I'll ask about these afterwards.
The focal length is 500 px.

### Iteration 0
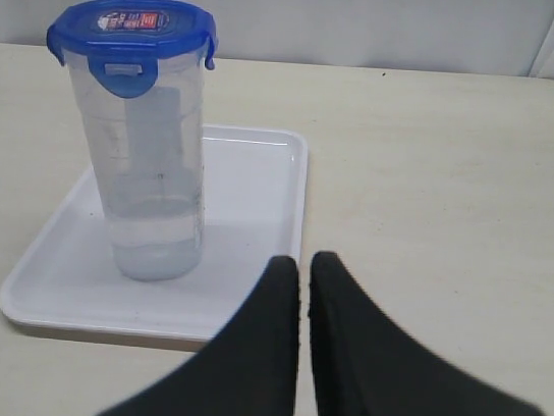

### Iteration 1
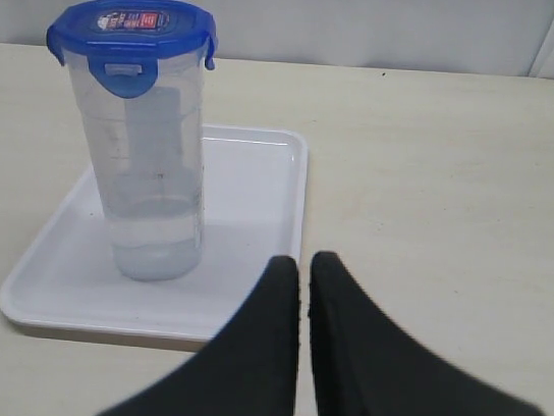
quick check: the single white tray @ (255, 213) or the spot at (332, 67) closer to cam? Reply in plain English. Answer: the single white tray @ (255, 213)
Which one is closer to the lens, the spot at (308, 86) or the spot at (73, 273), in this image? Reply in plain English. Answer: I'd say the spot at (73, 273).
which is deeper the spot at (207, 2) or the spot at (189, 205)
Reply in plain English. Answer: The farther one is the spot at (207, 2).
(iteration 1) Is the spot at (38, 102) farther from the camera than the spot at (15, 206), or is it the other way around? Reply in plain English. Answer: It's the spot at (38, 102).
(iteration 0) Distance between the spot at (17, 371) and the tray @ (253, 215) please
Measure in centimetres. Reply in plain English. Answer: Somewhere around 20.7 centimetres.
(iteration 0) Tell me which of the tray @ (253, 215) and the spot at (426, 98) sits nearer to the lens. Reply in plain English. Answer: It's the tray @ (253, 215).
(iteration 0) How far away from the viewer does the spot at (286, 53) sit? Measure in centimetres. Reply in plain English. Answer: Roughly 69.1 centimetres.
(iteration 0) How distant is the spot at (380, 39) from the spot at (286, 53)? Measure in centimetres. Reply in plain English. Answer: Straight line: 12.9 centimetres.
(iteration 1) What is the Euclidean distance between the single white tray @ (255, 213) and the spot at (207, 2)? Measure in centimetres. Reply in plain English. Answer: Approximately 34.9 centimetres.
